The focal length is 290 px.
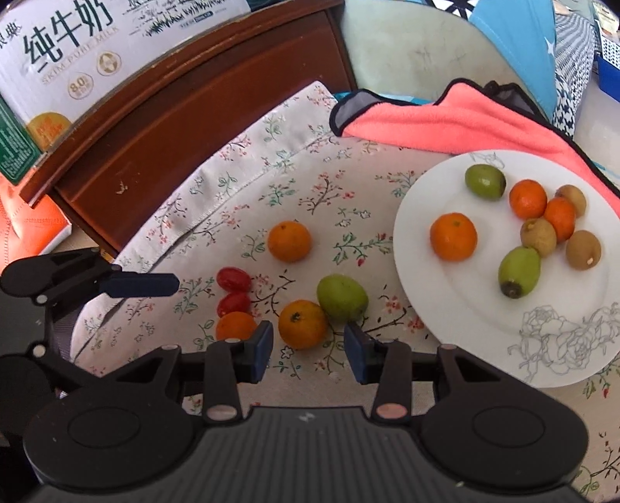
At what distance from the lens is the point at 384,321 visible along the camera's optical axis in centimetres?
17.4

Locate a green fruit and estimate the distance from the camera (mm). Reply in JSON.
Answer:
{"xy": [342, 297], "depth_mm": 171}

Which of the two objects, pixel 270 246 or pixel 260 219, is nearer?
pixel 270 246

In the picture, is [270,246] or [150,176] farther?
[150,176]

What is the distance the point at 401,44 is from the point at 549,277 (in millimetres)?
342

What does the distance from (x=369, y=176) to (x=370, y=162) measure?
0.023 m

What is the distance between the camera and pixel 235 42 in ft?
0.842

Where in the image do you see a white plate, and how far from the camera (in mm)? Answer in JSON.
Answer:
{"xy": [484, 310], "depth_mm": 150}

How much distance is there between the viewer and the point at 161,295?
189 mm

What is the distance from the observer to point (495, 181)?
177 mm

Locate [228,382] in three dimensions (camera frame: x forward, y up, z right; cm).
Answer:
(6.8, -3.2, -2.0)

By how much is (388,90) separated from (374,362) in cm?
42.9

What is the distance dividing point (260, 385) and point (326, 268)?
9.7cm

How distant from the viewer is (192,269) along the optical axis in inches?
10.51

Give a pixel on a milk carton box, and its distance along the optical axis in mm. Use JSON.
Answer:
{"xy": [97, 58], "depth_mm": 196}

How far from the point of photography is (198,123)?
0.302 metres

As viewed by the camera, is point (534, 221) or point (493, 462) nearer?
point (493, 462)

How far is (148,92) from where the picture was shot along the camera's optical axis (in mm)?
233

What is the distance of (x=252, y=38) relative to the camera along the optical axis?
0.274m

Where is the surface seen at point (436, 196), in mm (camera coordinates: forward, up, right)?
(207, 50, 103)
